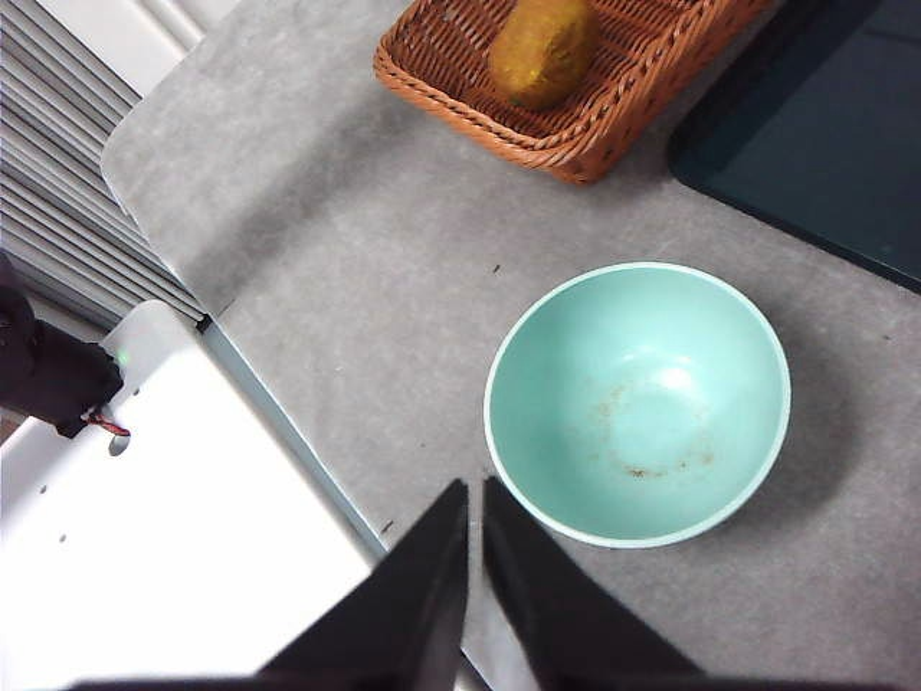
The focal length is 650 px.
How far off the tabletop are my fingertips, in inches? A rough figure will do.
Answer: 7 inches
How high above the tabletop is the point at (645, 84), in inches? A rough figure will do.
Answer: 2 inches
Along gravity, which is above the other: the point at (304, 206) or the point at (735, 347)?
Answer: the point at (735, 347)
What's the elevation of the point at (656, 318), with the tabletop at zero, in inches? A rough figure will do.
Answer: 1 inch
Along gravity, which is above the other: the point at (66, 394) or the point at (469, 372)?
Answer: the point at (66, 394)
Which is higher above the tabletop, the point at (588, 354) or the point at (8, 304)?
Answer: the point at (8, 304)
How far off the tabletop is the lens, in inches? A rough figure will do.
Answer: 12 inches
